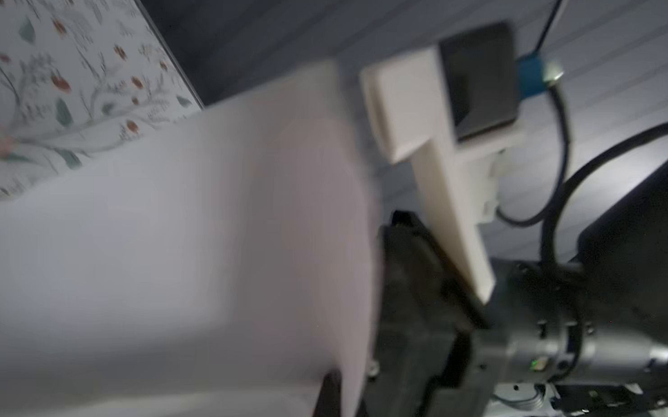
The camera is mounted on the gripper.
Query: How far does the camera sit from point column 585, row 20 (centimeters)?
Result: 47.4 cm.
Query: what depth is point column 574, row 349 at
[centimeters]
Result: 13.1 cm.
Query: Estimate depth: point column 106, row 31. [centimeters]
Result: 39.4 cm.
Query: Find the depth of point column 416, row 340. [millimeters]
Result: 97 mm.
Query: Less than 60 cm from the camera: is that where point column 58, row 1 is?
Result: Yes.
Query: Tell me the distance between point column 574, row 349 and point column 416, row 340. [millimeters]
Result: 89 mm.
